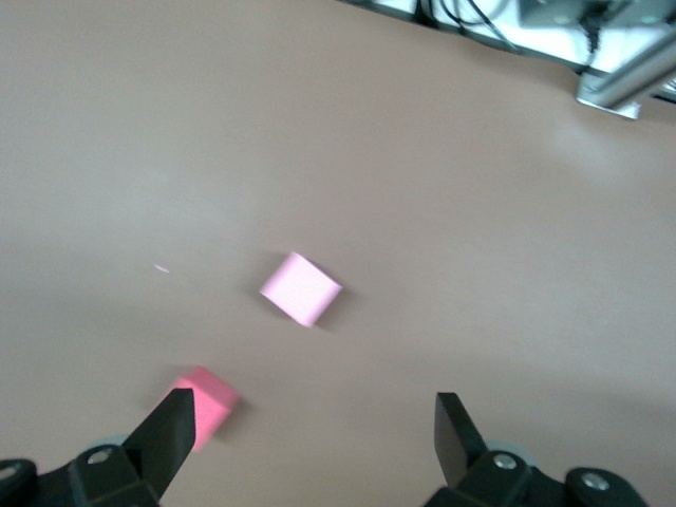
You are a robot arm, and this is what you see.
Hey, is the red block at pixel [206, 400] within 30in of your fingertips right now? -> yes
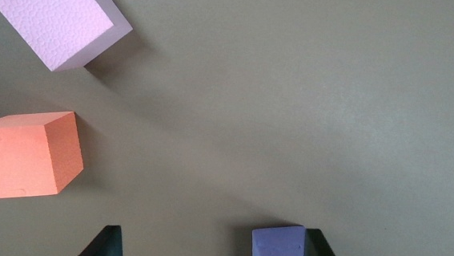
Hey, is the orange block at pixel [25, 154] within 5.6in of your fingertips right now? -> no
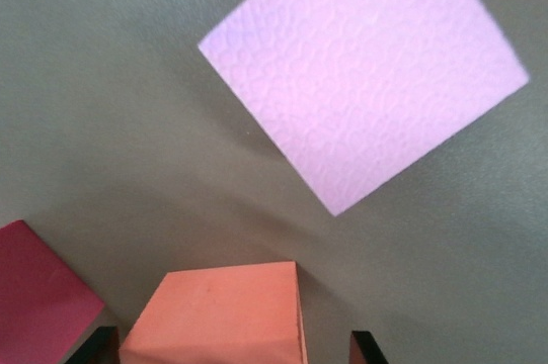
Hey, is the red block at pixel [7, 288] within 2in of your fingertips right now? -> no
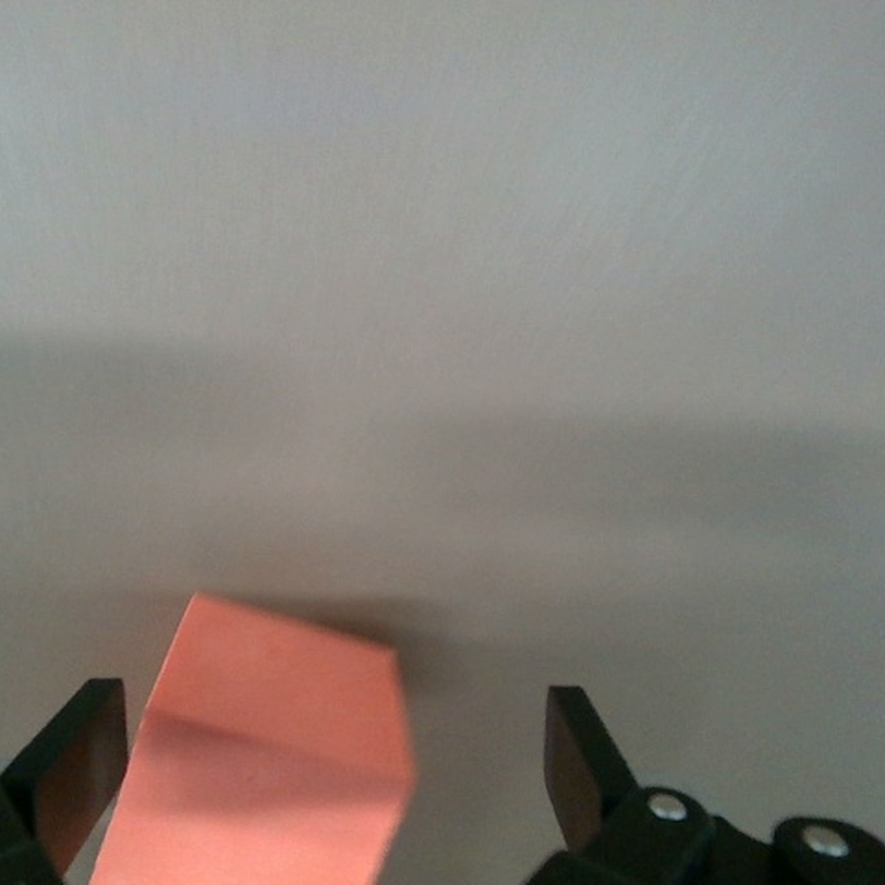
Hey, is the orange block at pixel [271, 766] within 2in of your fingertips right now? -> yes
